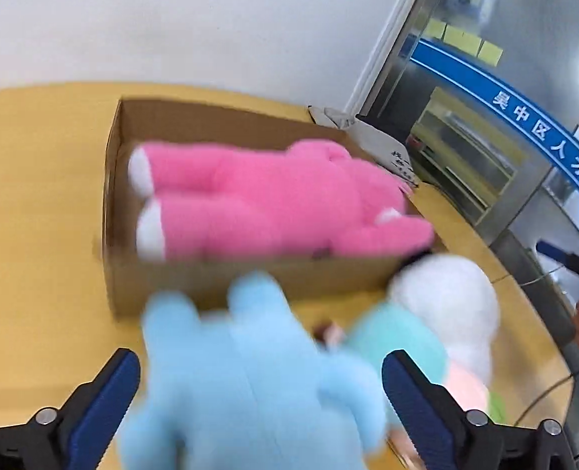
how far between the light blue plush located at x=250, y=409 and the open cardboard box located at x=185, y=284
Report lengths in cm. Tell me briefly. About 11.7 cm apart.
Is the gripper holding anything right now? No, its jaws are open and don't appear to be gripping anything.
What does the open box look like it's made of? Brown cardboard
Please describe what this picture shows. An open gripper is above a wooden-coloured surface with several soft toys on it, next to an open brown box with a big pink soft toy inside.
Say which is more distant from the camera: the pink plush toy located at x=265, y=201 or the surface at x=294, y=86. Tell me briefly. It would be the surface at x=294, y=86.
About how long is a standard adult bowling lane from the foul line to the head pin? It is about 18 metres, or 60 feet, long.
